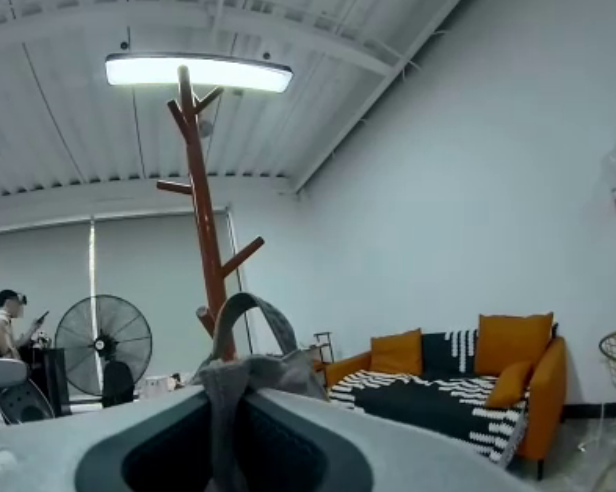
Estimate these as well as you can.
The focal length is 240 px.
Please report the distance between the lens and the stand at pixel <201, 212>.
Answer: Roughly 0.38m.
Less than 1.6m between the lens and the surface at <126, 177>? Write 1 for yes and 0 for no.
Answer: 0
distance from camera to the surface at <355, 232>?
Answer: Roughly 2.60m.
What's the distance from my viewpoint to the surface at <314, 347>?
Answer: Roughly 2.51m.
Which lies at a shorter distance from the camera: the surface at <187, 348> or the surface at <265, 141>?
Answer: The surface at <187, 348>.
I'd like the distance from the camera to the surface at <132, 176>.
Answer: Roughly 2.17m.
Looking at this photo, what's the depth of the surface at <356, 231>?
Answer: Roughly 2.58m.
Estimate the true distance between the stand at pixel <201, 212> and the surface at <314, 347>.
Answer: Roughly 2.44m.
